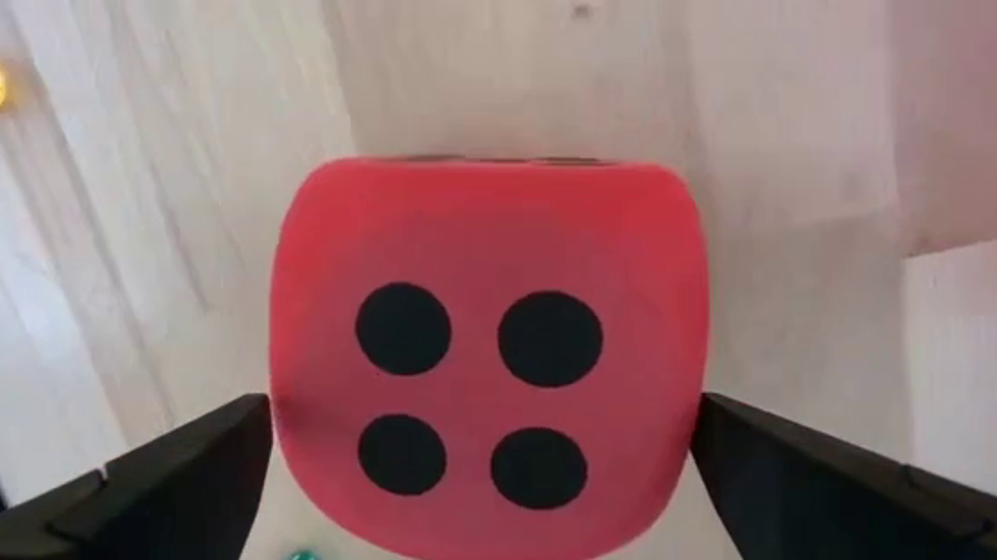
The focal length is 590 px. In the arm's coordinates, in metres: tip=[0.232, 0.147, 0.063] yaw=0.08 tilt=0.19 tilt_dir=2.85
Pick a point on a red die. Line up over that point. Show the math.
Red die: pixel (485, 435)
Going straight down, the gripper lands at: (490, 419)
Offset right in the picture: about 0.000 m
Offset up in the picture: about 0.002 m
Picture right, in the arm's axes = (cos(yaw), sin(yaw)) = (cos(0.08), sin(0.08)) = (0.997, 0.080)
Picture up, in the arm's axes = (-sin(yaw), cos(yaw)) = (-0.080, 0.997)
Move = offset right * picture right + offset up * picture up = 0.000 * (0.997, 0.080) + 0.002 * (-0.080, 0.997) = (0.000, 0.002) m
Goal = tip + move = (0.232, 0.147) + (0.000, 0.002) = (0.232, 0.149) m
Length of the move = sqrt(0.000^2 + 0.002^2) = 0.002 m
Lined up already (within 0.02 m)? 0.002 < 0.02, so yes
